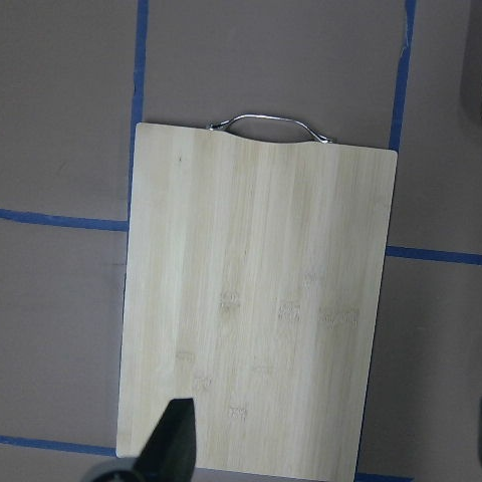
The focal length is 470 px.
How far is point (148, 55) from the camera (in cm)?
43.3
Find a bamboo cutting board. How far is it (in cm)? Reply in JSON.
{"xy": [259, 312], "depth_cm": 45.2}
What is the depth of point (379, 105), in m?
0.434
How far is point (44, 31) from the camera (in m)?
0.432
